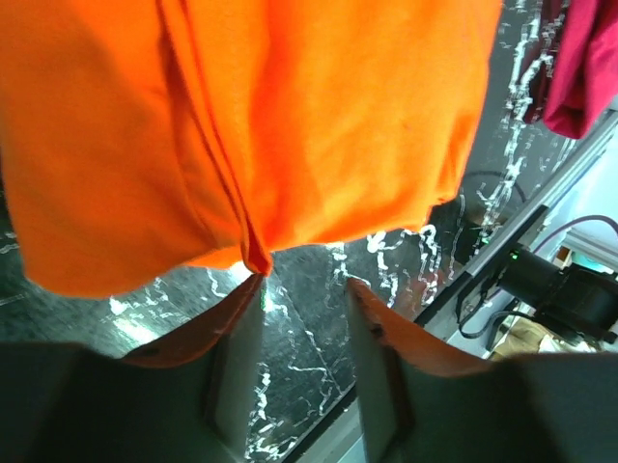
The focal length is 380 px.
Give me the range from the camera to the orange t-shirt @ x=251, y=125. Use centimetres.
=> 13.2
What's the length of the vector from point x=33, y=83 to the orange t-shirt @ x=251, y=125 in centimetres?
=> 6.3
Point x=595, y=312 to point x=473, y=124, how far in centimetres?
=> 33.6
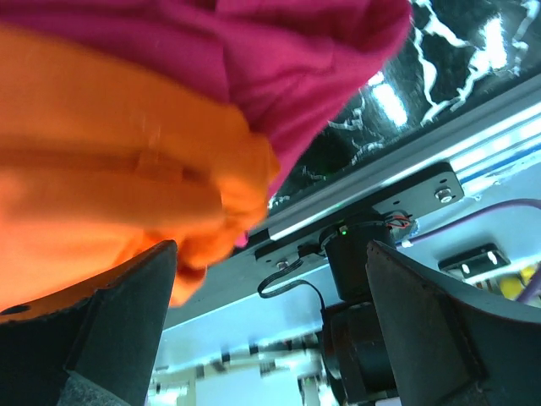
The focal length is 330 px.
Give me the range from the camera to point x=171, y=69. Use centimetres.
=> 12.7
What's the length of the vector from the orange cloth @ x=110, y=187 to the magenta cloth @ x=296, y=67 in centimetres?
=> 8.6
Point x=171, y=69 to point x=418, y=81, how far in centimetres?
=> 13.3
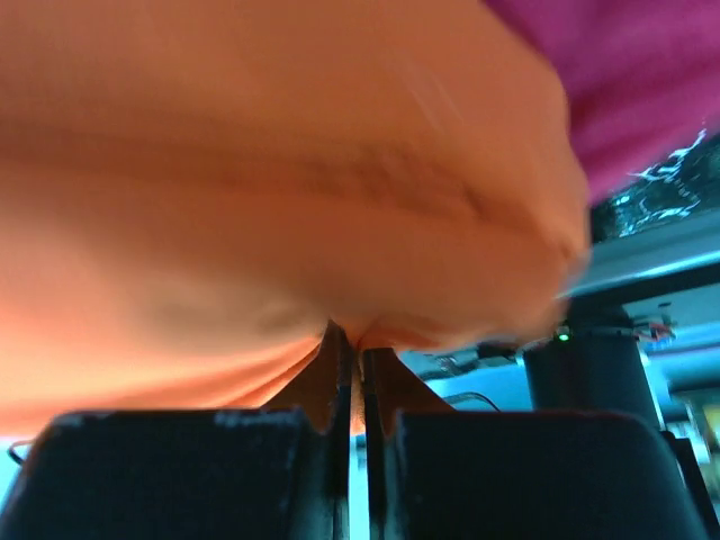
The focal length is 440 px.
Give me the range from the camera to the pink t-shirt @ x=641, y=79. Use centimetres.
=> 10.9
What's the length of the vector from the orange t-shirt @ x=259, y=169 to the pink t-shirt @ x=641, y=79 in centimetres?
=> 9.8
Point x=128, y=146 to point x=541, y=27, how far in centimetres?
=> 9.7
